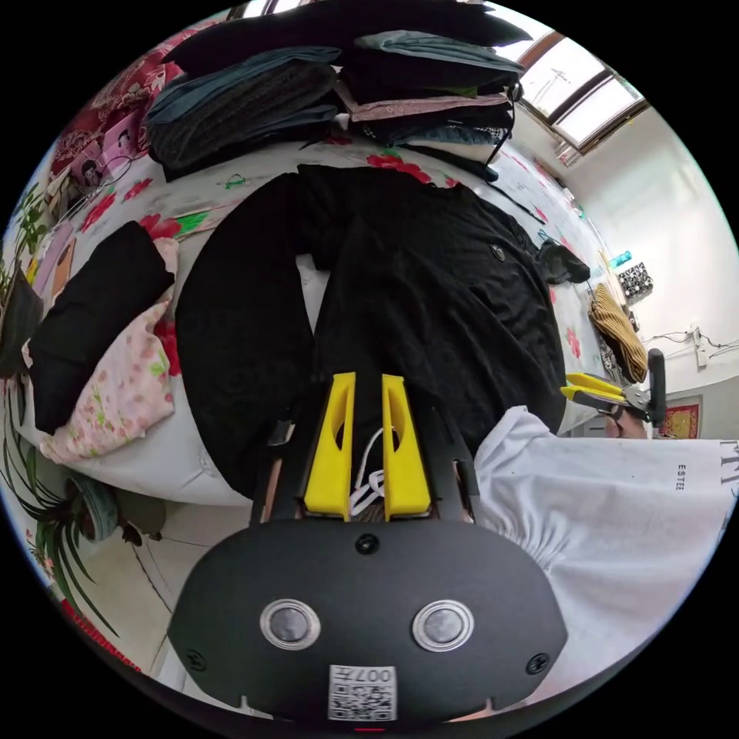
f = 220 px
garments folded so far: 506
(1) How far apart are the black long sleeve at column 430, row 292 and the point at column 423, row 257 in real space, point to point in millimeters?
Solution: 52
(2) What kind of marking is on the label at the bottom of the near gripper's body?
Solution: A QR code
(3) Taking depth into account, what's the distance between the point at column 331, row 299 and the point at column 419, row 315 in millimeters?
Solution: 102
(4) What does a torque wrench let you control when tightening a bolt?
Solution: How much turning force is applied
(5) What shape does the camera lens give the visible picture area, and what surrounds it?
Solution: The view is a round fisheye circle surrounded by black.
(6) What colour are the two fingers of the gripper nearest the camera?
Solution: The gripper fingers are yellow.
(7) What's the depth to the black long sleeve at column 430, row 292 in millimeters?
Solution: 252
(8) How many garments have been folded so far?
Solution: 506 garments have been folded so far.
